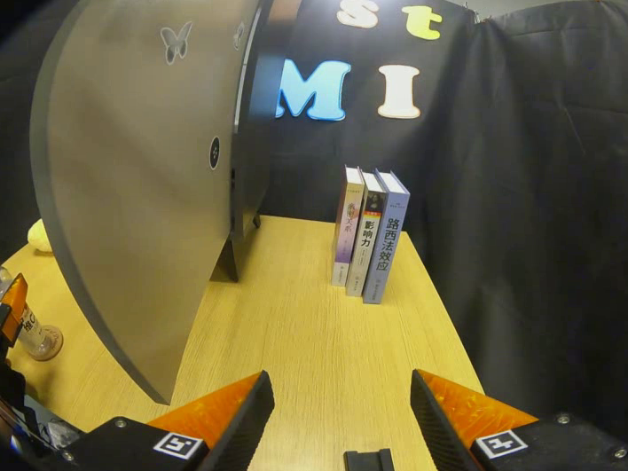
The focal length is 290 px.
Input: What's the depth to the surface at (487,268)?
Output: 80.3 cm
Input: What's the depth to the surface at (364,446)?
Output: 27.3 cm
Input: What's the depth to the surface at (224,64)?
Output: 27.3 cm
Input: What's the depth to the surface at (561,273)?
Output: 53.7 cm
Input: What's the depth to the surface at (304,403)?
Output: 34.1 cm
